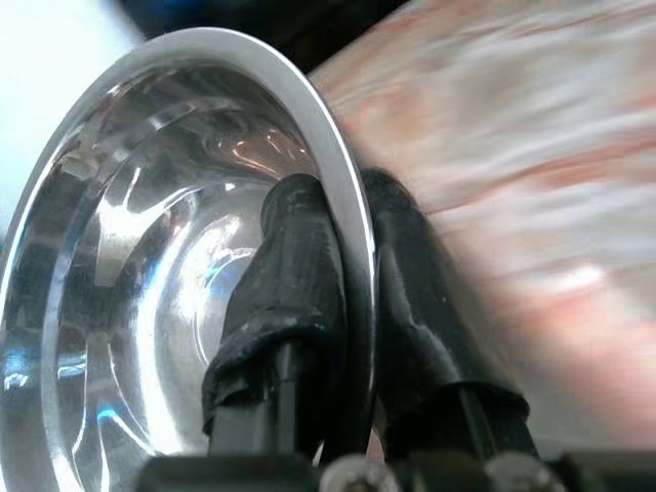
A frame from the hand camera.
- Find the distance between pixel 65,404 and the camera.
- 145 mm.
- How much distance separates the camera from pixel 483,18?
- 512 mm.
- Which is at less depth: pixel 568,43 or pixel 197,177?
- Pixel 197,177.
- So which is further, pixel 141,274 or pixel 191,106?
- Pixel 141,274.
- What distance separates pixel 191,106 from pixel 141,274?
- 69 mm.
